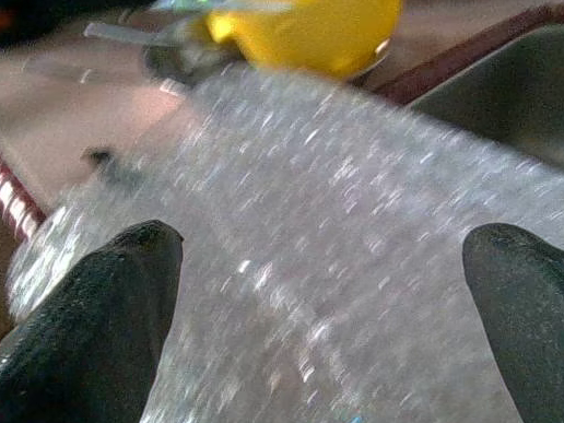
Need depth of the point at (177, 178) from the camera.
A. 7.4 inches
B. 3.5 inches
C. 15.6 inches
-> A.
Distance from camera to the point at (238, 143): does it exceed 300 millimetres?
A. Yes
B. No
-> B.
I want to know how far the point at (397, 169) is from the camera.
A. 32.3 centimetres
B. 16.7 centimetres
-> B.
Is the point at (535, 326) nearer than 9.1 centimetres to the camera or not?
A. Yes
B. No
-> A.
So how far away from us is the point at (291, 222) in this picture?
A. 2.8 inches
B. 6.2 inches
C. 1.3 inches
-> B.
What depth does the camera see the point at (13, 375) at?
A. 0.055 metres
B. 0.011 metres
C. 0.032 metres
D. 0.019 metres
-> A.
